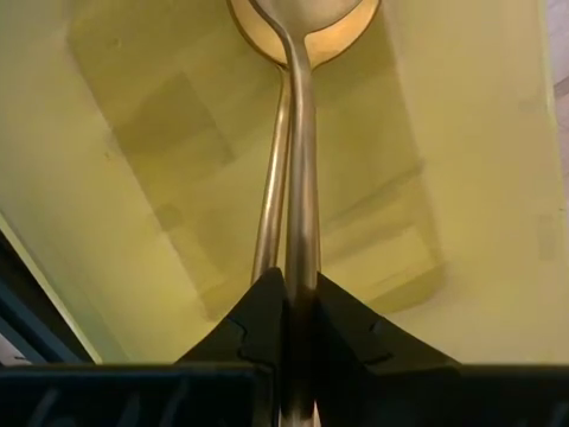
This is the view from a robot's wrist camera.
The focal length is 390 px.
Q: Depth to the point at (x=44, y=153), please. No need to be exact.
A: 142mm.
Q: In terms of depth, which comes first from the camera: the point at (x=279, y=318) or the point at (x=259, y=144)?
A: The point at (x=279, y=318).
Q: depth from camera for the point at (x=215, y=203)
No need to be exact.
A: 156mm.
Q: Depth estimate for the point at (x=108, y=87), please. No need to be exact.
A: 136mm.
